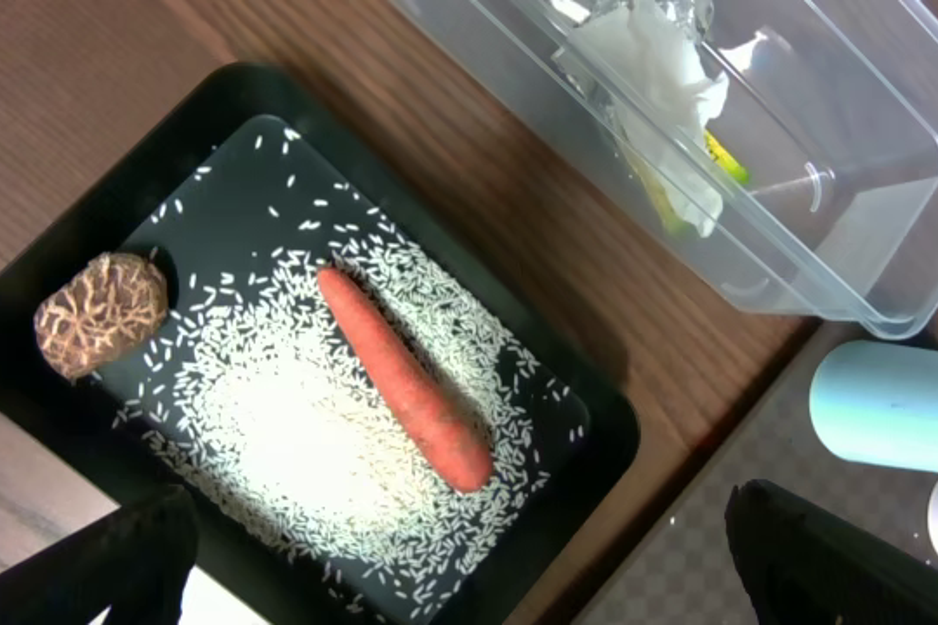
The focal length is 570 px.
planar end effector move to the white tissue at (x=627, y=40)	right: 3.3 in, then up: 2.8 in
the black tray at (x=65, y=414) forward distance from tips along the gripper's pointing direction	5.7 in
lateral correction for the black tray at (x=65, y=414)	left
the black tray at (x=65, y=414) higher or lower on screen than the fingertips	higher
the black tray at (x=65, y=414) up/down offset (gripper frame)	down: 3.4 in
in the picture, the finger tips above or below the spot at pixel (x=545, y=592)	above
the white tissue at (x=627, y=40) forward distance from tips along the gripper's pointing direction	9.8 in
